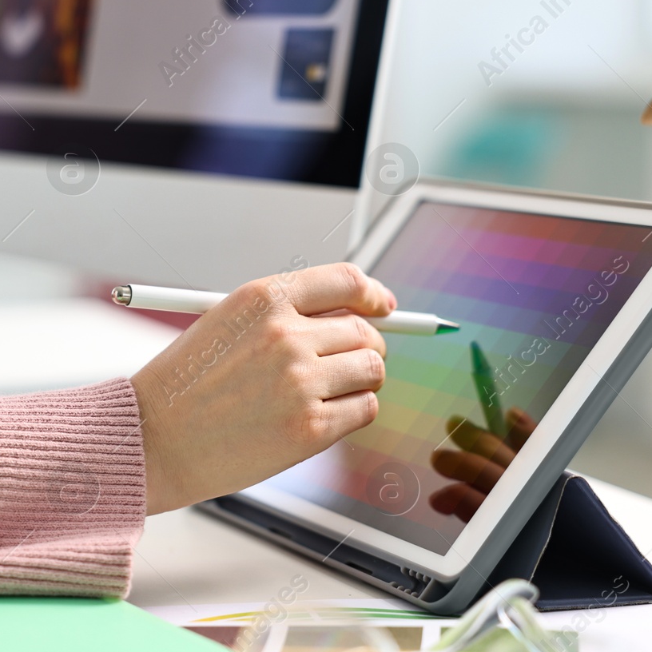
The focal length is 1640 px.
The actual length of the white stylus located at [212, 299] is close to 15.0 centimetres.
